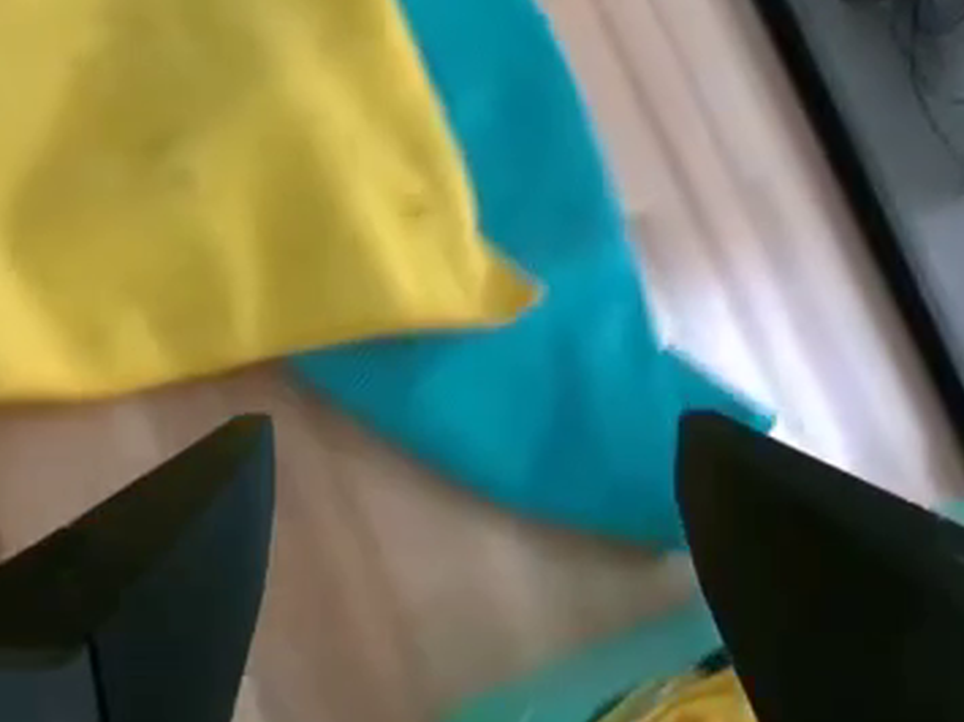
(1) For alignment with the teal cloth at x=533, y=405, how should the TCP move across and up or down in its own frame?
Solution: The sideways and vertical offset from the gripper's axis to the teal cloth at x=533, y=405 is 33 millimeters to the right and 78 millimeters down.
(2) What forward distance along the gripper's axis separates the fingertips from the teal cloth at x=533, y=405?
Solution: The approach depth from the fingertips to the teal cloth at x=533, y=405 is about 160 millimeters.
